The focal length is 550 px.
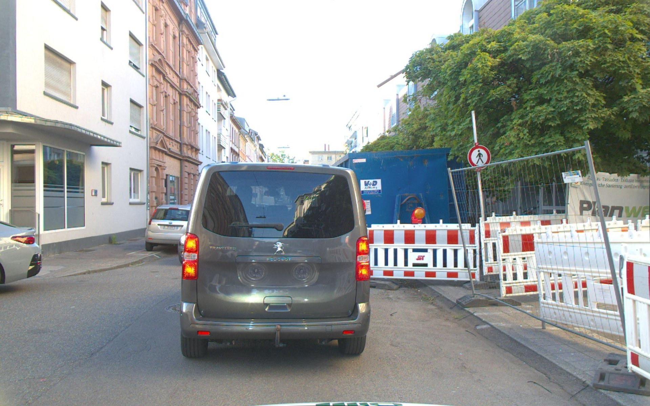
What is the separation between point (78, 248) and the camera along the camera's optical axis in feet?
56.6

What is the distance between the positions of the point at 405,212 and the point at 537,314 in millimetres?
5445

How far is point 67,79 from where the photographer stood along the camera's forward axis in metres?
17.1

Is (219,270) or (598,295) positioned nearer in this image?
(219,270)

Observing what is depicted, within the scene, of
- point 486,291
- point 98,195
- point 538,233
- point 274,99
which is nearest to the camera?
point 538,233

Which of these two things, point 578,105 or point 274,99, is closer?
point 578,105

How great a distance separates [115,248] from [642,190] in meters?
15.3

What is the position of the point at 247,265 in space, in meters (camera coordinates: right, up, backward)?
(-0.75, -0.57, -4.95)

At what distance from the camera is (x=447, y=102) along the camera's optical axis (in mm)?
11609

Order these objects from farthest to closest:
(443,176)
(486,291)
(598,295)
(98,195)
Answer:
(98,195) > (443,176) > (486,291) > (598,295)

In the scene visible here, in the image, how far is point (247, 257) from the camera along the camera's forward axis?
491 cm

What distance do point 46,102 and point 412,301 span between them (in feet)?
39.5

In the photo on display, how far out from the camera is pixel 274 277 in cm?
493

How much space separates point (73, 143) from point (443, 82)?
11.8m

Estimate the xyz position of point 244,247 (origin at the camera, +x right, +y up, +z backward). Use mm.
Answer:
(-777, -415, -4941)

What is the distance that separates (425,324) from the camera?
7.18 m

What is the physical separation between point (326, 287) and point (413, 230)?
18.0ft

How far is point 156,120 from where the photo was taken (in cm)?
2758

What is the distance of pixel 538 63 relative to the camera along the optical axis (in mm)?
9324

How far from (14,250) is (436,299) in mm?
7104

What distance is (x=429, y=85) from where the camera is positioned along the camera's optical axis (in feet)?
40.4

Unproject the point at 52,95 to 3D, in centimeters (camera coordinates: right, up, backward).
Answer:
(-812, 291, -1597)
